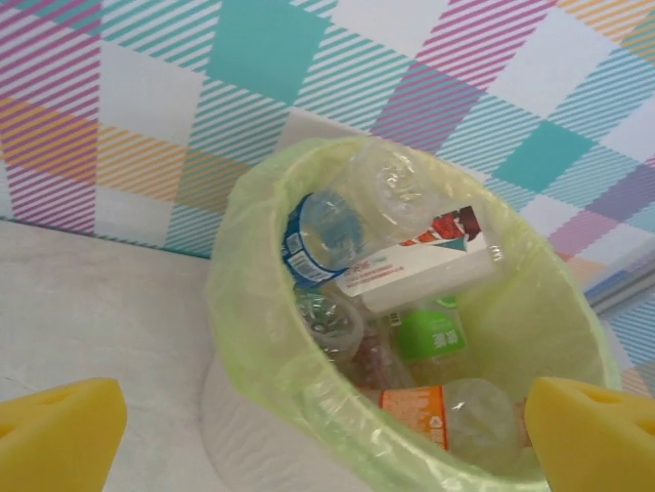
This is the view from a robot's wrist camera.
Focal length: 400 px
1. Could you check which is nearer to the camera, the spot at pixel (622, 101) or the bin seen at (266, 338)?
bin seen at (266, 338)
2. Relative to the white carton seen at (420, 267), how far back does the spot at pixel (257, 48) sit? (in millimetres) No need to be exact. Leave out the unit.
55
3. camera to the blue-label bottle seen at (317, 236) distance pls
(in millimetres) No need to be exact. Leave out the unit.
277
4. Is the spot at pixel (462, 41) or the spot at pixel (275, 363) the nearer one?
spot at pixel (275, 363)
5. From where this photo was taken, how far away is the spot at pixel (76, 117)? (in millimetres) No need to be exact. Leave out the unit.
391
